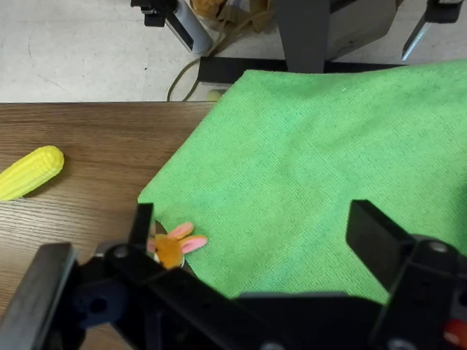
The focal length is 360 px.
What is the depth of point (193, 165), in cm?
32.1
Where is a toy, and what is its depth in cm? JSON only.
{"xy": [171, 244], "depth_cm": 30.9}
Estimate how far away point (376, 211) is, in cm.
14.3
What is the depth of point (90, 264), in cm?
11.7
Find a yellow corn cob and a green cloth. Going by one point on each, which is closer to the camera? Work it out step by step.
Yellow corn cob: at (38, 166), depth ~ 36.0 cm
Green cloth: at (310, 141), depth ~ 28.8 cm
Compare the depths: 28.8 < 36.0
Closer: green cloth
